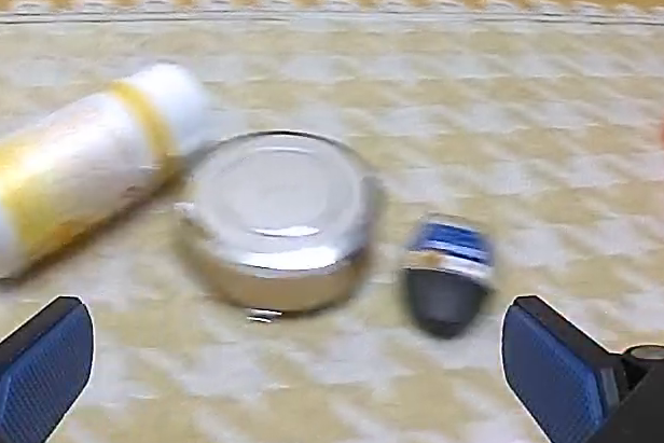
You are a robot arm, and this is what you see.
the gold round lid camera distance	29.8 centimeters
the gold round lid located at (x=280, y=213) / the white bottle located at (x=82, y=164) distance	7.5 centimeters
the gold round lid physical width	7.2 centimeters
